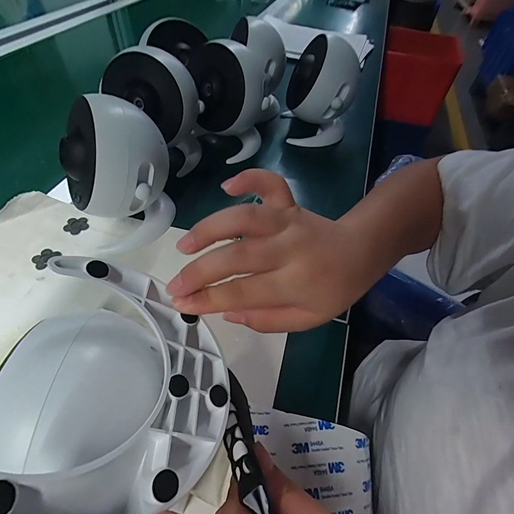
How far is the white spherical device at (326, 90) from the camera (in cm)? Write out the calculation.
Opposite edges: (338, 34), (303, 147)
Real span ~ 18.2 cm
Span in the image = sqrt((338 - 303)**2 + (147 - 34)**2) = 118 px
Focal length ~ 320 px
Distance = focal length * real span / span in the image = 320 * 18.2 / 118 = 49.4 cm
